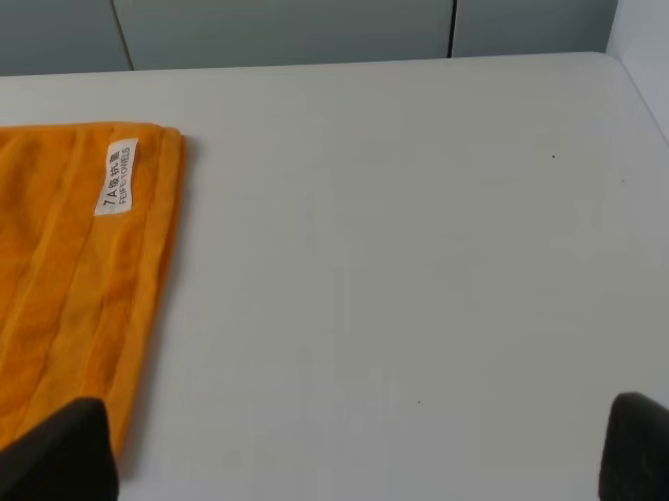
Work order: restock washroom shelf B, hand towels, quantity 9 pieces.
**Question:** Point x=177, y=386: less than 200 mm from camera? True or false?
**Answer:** False.

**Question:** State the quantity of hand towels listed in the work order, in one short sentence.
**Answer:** The work order lists 9 pieces.

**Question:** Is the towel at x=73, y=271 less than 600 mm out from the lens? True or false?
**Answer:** True.

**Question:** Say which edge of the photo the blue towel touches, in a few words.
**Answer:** The towel is orange, touching the left edge.

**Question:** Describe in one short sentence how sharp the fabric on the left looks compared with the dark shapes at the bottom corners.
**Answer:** The fabric is in fairly sharp focus, while the dark shapes at the bottom corners are blurry.

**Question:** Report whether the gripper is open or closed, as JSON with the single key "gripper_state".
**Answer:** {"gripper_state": "open"}

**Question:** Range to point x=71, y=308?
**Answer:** Around 432 mm.

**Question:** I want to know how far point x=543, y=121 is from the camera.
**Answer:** Roughly 561 mm.

